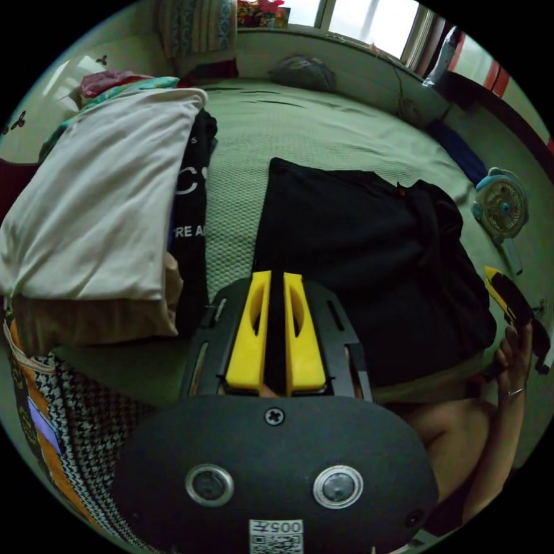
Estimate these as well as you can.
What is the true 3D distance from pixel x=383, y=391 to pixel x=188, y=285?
0.366 m

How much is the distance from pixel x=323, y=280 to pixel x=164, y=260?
0.228 m

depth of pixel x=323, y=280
0.278 m

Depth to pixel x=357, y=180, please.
0.376 m

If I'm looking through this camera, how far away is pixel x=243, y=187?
0.322 m

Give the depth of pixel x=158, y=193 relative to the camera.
0.160 m

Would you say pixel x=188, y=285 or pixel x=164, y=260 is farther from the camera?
pixel x=188, y=285

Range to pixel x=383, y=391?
0.236 m

